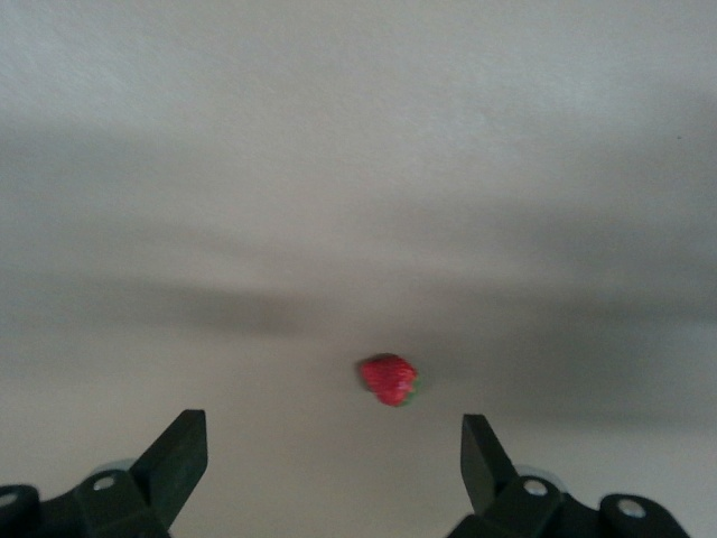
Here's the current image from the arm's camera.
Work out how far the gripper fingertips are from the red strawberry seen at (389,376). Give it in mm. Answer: 118
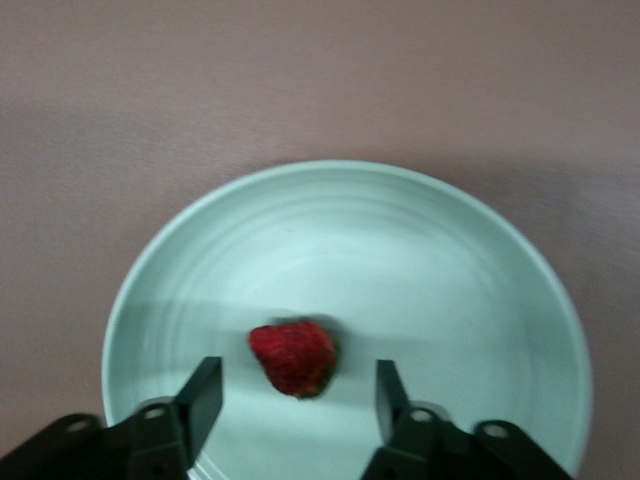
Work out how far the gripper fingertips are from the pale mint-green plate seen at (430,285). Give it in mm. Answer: 73
